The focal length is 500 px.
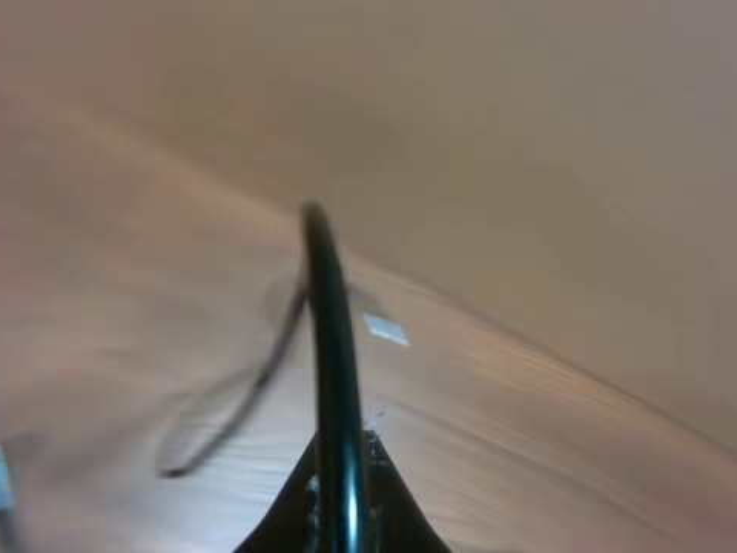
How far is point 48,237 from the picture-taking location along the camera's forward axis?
0.51 m

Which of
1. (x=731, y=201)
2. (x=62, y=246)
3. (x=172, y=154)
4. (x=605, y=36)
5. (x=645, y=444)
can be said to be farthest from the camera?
(x=645, y=444)

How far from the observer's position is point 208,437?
0.50m

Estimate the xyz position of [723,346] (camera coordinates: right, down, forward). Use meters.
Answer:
(0.439, 0.086, 0.624)

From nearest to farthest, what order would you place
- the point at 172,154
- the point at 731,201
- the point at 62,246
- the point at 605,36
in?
the point at 605,36, the point at 731,201, the point at 62,246, the point at 172,154

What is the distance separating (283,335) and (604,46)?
1.372ft

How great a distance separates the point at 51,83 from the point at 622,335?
75.4cm

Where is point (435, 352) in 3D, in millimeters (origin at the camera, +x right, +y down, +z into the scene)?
(88, 100, 663)

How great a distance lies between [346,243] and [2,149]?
0.40 metres

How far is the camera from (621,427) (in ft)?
2.48

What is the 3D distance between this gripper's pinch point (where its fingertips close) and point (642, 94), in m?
0.42

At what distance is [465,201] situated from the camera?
1.758 ft

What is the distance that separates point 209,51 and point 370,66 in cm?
15.5

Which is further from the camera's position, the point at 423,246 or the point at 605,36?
the point at 423,246

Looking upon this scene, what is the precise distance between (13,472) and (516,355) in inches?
23.89

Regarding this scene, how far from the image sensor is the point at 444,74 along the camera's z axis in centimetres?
42.4

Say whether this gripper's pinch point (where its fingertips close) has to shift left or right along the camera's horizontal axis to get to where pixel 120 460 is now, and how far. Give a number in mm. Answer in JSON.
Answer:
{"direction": "left", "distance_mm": 226}

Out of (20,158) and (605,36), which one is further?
(20,158)

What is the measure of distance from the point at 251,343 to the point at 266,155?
0.21m

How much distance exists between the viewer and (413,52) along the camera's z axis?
0.42 metres

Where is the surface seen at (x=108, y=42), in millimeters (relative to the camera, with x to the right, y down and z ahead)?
(-256, -231, 480)

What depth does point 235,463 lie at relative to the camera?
0.50 m

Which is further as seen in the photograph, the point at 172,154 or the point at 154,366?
the point at 172,154

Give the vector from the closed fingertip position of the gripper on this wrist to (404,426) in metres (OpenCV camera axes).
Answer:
(0.047, 0.145, 0.502)

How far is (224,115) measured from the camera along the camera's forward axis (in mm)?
521

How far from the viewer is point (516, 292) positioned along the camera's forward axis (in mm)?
639

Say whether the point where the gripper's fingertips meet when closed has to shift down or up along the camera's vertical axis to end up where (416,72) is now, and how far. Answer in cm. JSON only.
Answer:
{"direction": "up", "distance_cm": 20.9}
